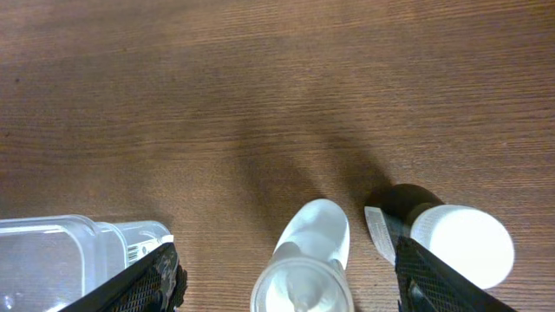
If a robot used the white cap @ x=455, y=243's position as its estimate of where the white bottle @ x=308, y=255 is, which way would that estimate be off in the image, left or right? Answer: right
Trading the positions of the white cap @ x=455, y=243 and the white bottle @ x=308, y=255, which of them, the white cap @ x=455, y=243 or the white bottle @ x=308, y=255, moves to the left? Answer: the white cap
